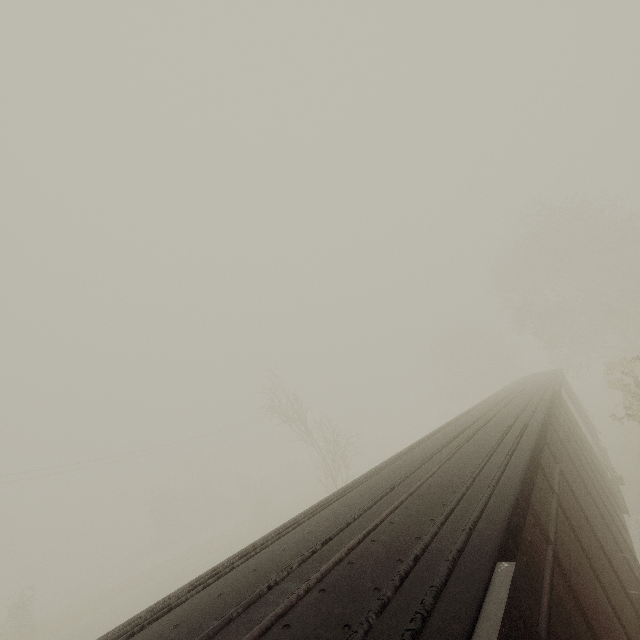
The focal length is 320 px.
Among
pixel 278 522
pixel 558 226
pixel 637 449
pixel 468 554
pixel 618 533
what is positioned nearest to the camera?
pixel 468 554

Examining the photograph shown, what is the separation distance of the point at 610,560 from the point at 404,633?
5.38m

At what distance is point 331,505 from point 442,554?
6.71 ft

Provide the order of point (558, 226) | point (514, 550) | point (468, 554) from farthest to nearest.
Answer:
point (558, 226)
point (514, 550)
point (468, 554)

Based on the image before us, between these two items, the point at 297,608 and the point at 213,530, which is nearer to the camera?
the point at 297,608

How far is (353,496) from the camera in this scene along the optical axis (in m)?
4.02

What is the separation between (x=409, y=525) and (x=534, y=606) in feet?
3.05

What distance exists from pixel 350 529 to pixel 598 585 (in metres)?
3.36

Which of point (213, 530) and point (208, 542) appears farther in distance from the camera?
point (213, 530)

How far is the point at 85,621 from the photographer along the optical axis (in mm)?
21938

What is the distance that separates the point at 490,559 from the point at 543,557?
1334mm

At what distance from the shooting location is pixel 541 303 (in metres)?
32.2

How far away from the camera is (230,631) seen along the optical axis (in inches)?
73.2

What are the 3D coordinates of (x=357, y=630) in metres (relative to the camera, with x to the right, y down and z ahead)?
(0.19, 1.59, 1.63)

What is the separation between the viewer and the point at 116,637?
237 cm

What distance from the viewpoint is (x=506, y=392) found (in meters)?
12.4

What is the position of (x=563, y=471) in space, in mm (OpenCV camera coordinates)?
(3921, 2439, 5152)

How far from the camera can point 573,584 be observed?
3119 mm

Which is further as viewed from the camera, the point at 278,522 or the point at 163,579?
the point at 278,522
